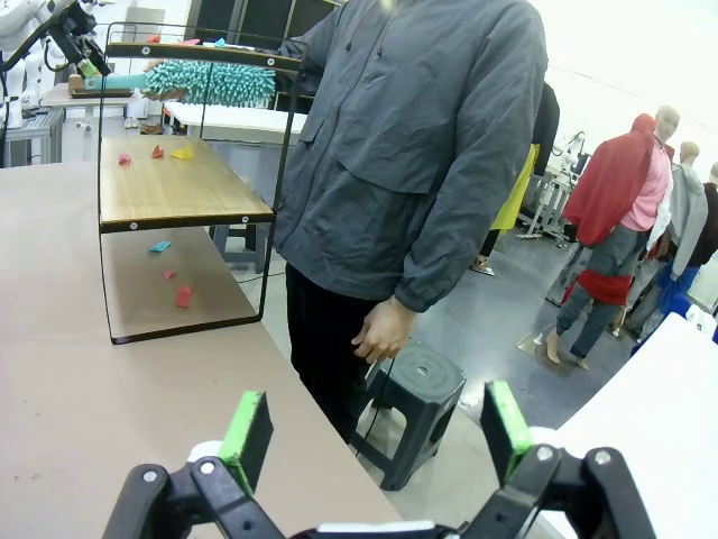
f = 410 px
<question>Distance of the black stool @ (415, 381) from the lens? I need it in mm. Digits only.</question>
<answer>1217</answer>
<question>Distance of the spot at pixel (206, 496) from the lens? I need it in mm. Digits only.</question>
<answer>82</answer>
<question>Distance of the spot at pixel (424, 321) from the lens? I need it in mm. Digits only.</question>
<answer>2314</answer>
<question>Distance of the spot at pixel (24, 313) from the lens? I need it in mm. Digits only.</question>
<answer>412</answer>
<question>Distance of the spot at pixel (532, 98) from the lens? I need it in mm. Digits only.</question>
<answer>496</answer>
